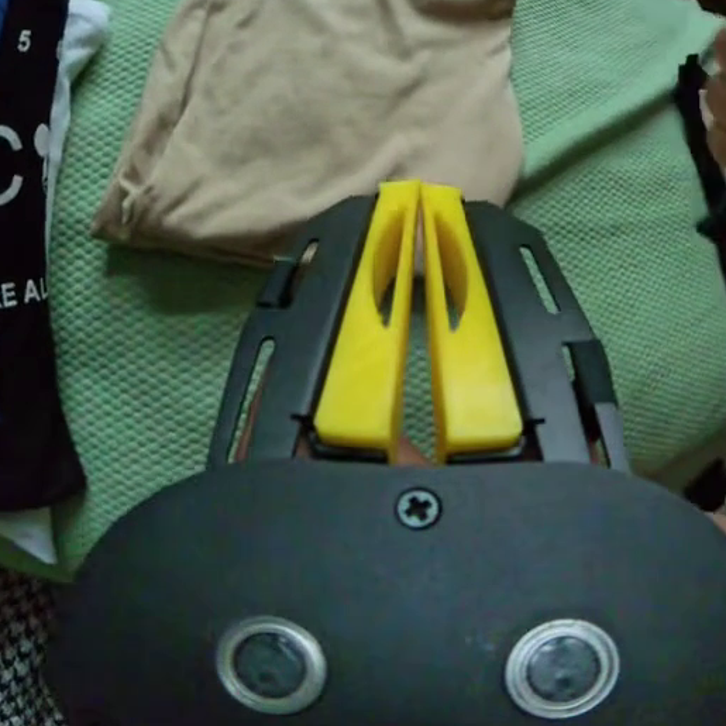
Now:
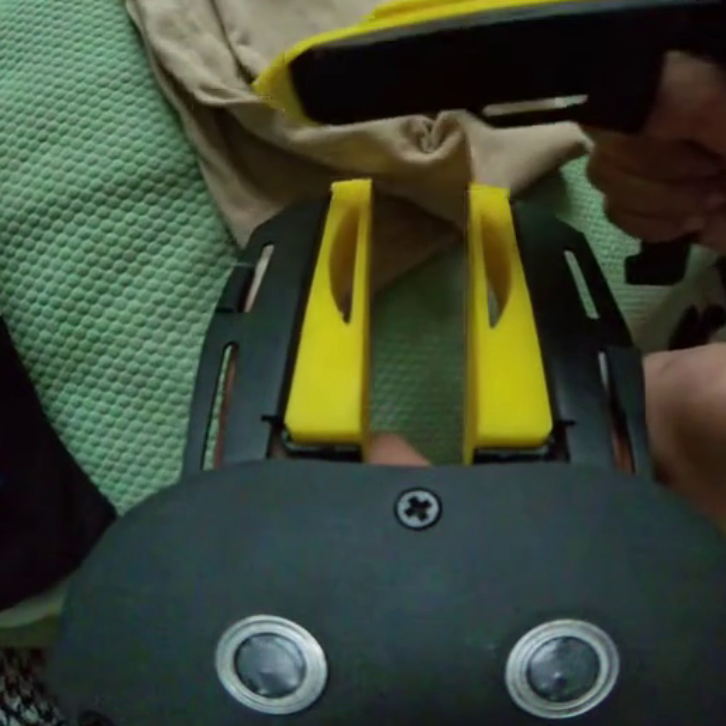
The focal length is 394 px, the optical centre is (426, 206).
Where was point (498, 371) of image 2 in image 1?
moved
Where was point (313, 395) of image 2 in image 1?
moved
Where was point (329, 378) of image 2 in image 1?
moved
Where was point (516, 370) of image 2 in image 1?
moved
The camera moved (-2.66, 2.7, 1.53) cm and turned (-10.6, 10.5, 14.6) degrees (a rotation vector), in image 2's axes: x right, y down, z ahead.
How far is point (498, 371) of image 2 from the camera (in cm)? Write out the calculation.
In image 1: it moved, so can't triangulate
Depth by eye ≈ 7.2 cm
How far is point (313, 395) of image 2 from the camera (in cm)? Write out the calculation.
In image 1: it moved, so can't triangulate
Depth by eye ≈ 6.7 cm
